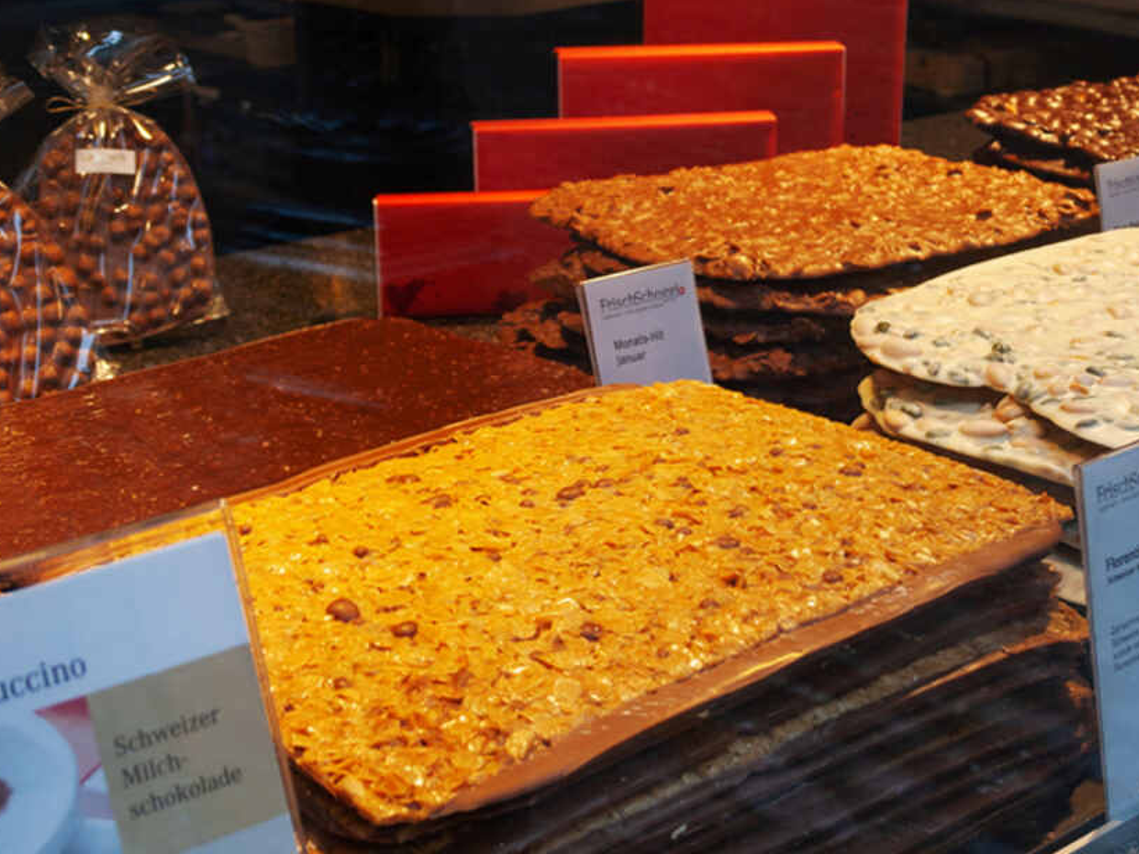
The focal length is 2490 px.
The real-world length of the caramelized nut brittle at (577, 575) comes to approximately 34.5 cm.
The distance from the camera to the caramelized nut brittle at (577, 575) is 106.9 cm.
